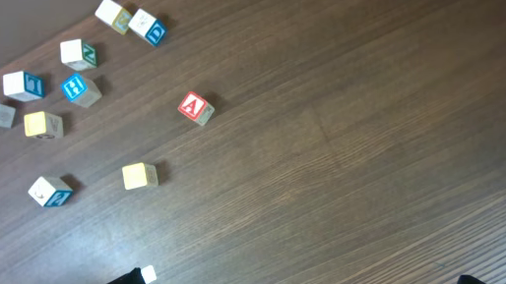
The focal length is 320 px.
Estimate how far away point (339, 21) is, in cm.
44.3
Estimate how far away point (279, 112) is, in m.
0.436
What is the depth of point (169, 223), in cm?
43.2
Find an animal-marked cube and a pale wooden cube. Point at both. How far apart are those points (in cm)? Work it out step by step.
Animal-marked cube: pixel (80, 89), depth ≈ 43.1 cm
Pale wooden cube: pixel (139, 173), depth ≈ 41.1 cm
Difference across the image ≈ 14.6 cm
Depth difference = 43.1 - 41.1 = 2.0 cm
Distance = sqrt(difference across the image^2 + depth difference^2) = sqrt(14.6^2 + 2.0^2) = 14.7 cm
